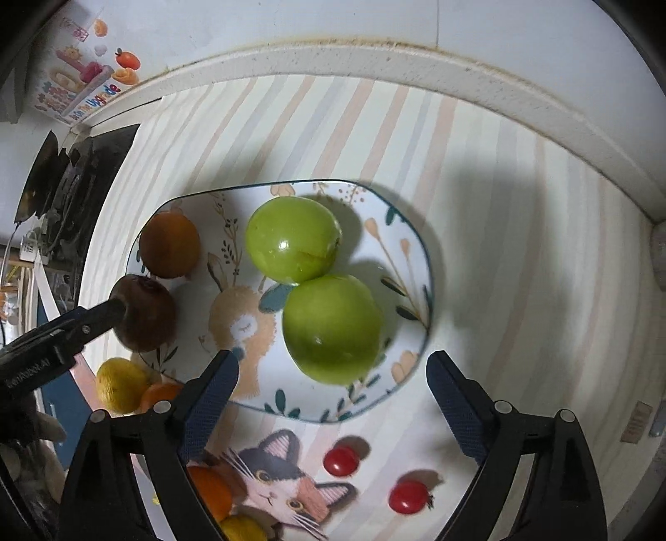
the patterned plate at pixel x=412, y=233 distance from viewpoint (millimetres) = 144
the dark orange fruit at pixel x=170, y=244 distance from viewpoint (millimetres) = 164
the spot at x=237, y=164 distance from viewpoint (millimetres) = 216
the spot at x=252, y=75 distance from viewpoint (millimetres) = 228
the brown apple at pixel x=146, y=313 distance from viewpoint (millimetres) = 156
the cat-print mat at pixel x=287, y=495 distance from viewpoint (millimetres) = 170
